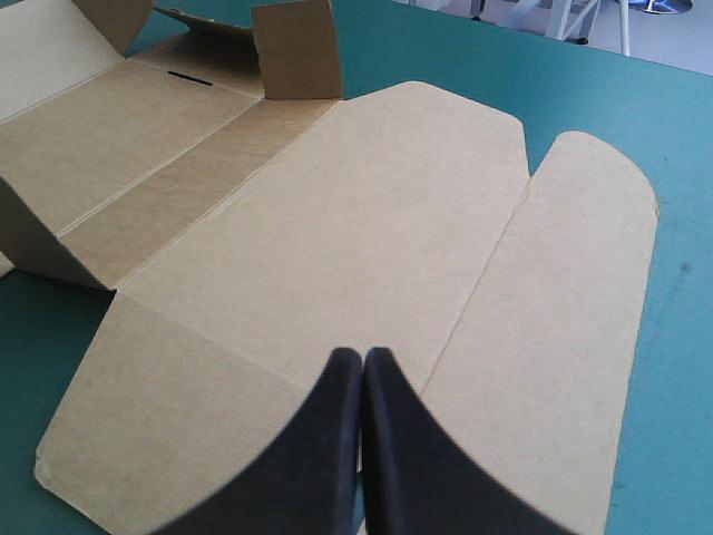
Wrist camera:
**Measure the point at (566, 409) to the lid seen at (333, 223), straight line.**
about 0.196 m

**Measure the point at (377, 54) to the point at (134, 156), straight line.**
about 0.316 m

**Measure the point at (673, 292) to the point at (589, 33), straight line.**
about 1.892 m

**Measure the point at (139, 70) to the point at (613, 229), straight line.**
about 0.483 m

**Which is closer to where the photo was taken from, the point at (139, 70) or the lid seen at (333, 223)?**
the lid seen at (333, 223)

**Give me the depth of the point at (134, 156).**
about 0.462 m

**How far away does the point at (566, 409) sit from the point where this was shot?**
about 0.303 m

